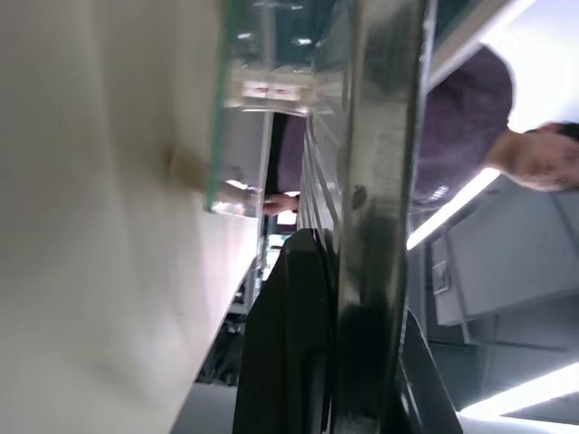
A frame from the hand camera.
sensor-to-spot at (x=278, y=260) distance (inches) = 3.0
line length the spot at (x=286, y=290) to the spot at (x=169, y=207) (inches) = 6.3
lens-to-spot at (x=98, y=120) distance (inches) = 5.3
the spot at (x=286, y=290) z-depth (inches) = 2.7
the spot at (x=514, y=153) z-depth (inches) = 34.2
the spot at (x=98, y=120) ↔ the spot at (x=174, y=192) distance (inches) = 3.2
